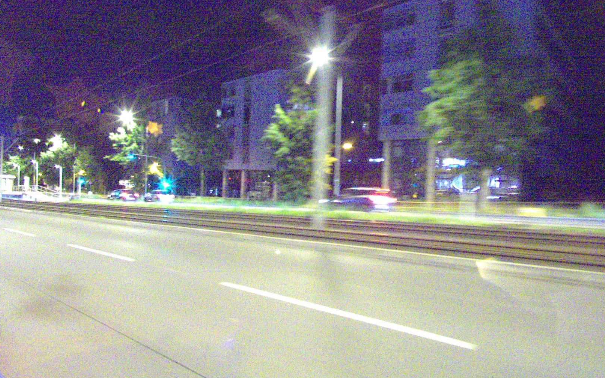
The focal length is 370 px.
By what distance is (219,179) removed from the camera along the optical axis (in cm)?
7663

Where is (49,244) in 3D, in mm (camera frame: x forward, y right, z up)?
(9019, -6433, -1373)

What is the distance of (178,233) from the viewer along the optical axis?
10.8m

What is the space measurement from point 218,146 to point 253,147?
45.5ft

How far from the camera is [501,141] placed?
23.0 metres

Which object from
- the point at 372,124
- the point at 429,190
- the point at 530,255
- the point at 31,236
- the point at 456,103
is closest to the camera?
the point at 530,255

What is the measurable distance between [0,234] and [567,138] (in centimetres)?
5534

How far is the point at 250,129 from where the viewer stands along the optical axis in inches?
2216

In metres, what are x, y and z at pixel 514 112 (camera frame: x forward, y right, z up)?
(22.25, 12.16, 4.31)

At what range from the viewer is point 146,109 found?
54159 millimetres

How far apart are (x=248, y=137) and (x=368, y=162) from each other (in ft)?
65.2

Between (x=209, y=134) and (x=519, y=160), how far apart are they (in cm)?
3041

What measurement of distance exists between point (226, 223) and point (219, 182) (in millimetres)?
64570

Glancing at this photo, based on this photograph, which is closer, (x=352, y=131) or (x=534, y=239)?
(x=534, y=239)

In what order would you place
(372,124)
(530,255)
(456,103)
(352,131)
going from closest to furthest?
1. (530,255)
2. (456,103)
3. (352,131)
4. (372,124)

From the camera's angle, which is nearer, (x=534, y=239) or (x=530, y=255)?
(x=530, y=255)

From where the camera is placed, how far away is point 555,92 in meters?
21.9

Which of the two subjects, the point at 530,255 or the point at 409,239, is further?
the point at 409,239

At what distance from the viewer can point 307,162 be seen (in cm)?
3313

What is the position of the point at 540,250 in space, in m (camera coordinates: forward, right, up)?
(7.97, 4.81, -1.22)

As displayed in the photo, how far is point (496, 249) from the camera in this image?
8.43 meters

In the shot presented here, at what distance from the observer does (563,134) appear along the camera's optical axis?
43728 mm

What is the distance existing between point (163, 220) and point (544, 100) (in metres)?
21.5
